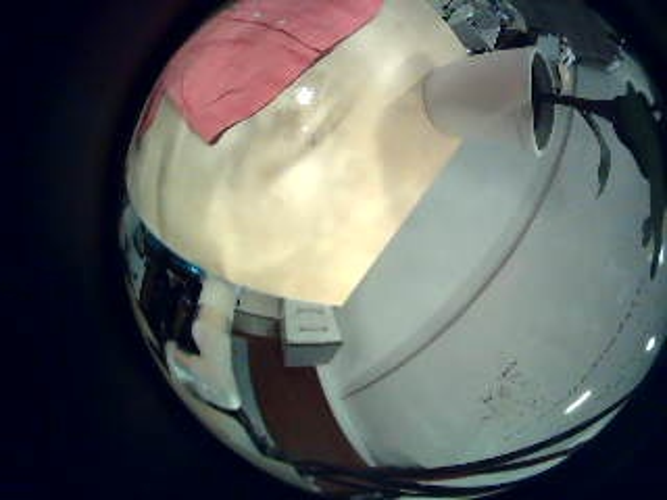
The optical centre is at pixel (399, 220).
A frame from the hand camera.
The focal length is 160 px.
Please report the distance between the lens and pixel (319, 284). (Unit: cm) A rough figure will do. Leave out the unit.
35

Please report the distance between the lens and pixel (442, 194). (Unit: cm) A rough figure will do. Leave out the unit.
86

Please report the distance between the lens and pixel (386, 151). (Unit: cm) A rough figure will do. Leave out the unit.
29

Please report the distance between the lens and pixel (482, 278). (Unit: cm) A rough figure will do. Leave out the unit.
60

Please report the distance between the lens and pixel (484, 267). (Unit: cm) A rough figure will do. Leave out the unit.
61

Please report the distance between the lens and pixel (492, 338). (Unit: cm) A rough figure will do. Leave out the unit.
47

